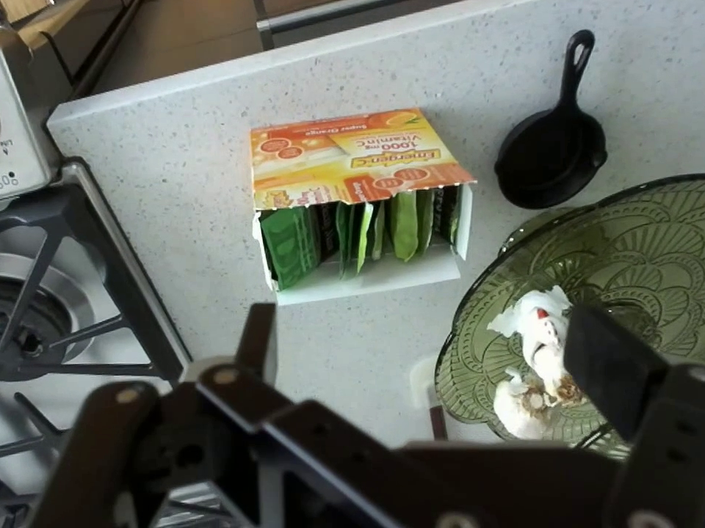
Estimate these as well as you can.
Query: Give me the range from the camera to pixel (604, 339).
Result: Roughly 143 millimeters from the viewpoint.
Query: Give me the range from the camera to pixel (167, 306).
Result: Roughly 513 millimeters from the viewpoint.
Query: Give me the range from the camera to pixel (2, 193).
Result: Roughly 382 millimeters from the viewpoint.
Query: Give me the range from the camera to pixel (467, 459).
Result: Roughly 94 millimeters from the viewpoint.
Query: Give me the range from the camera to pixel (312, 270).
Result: Roughly 383 millimeters from the viewpoint.
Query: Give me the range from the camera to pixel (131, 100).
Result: Roughly 394 millimeters from the viewpoint.
